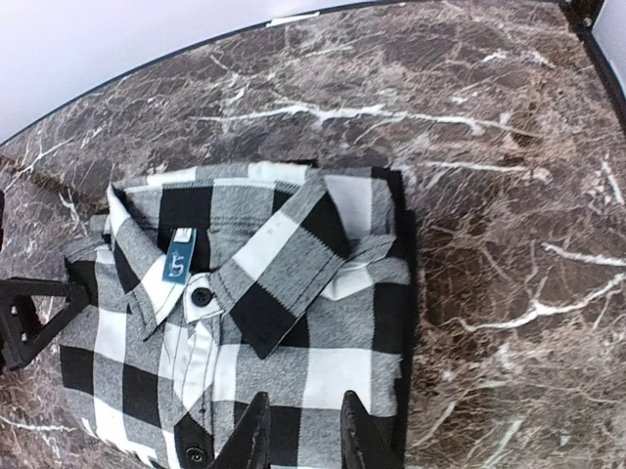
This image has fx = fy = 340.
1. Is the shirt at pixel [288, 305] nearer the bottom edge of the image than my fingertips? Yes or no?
No
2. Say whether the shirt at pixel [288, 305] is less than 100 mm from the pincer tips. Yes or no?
Yes
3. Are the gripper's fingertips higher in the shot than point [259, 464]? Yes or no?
Yes
